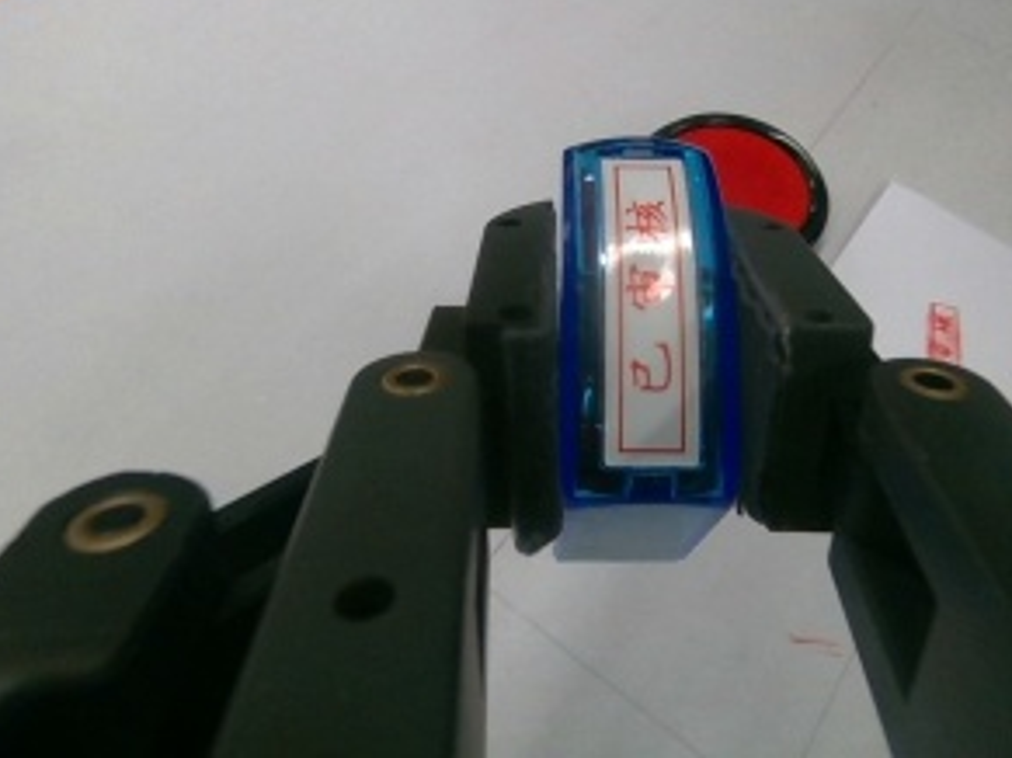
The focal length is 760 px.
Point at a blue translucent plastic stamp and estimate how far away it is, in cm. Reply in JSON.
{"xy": [648, 359], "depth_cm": 9.7}
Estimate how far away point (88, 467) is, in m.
0.210
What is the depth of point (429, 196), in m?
0.265
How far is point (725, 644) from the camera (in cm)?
19.7
